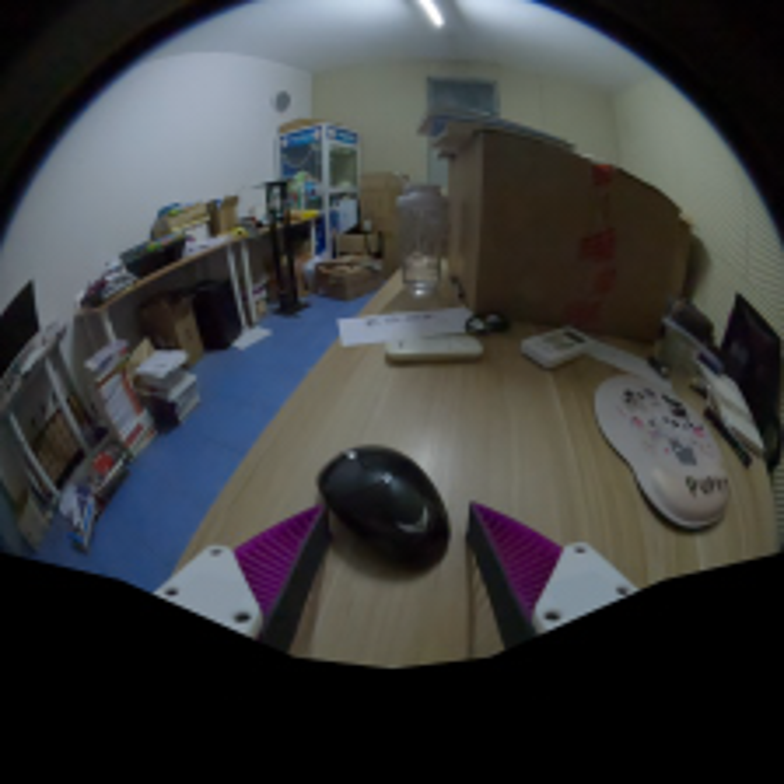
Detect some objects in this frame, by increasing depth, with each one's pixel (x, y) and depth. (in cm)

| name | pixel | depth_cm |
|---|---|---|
| white electronic device | [211, 586] | 7.1 |
| black computer mouse | [386, 498] | 18.2 |
| white electronic device | [554, 348] | 36.9 |
| white electronic device | [411, 348] | 37.5 |
| brown cardboard box | [540, 232] | 37.7 |
| white paper sheet | [390, 327] | 45.1 |
| clear plastic jar | [421, 208] | 46.8 |
| brown cardboard box | [169, 323] | 152.6 |
| brown cardboard box | [222, 218] | 182.2 |
| brown cardboard box | [348, 278] | 241.3 |
| brown cardboard box | [379, 190] | 269.0 |
| brown cardboard box | [344, 243] | 283.2 |

